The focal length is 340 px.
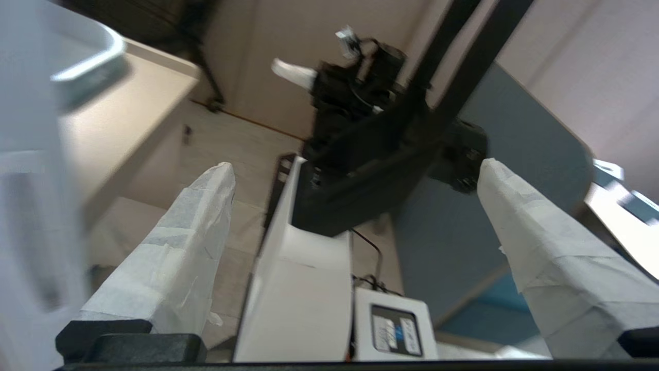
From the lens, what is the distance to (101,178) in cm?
52.7

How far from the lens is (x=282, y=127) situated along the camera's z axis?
80.62 inches

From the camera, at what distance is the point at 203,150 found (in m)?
1.960

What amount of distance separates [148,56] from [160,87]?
12.2cm

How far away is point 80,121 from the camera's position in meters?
0.601

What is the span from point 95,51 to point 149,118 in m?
0.260

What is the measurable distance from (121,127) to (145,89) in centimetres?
15.7

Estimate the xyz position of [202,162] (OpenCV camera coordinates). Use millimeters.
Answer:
(-700, -163, 1887)

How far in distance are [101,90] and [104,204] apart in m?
0.278

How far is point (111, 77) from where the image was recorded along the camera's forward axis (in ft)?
2.176

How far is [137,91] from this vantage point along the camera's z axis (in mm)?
726

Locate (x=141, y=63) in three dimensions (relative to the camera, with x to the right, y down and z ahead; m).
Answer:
(-0.451, -0.311, 0.813)

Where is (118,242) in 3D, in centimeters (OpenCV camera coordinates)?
(-51.5, 12.8, 82.5)

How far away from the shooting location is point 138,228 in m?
1.047

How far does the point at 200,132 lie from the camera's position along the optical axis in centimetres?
205.1

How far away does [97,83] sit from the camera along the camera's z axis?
2.061 ft
